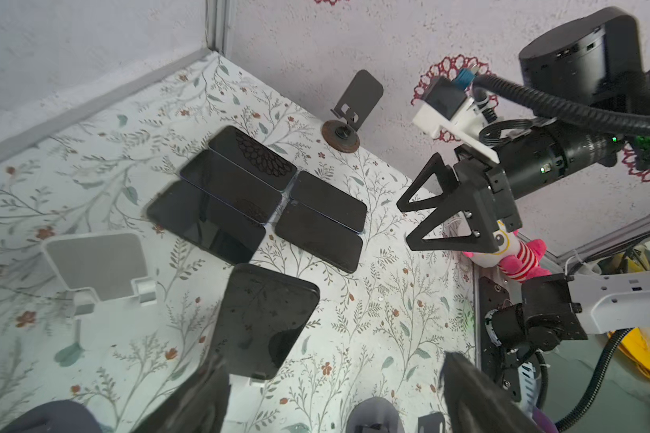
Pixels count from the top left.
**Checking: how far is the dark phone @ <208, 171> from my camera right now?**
41.5 cm.

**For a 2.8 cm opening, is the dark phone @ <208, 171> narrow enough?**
No.

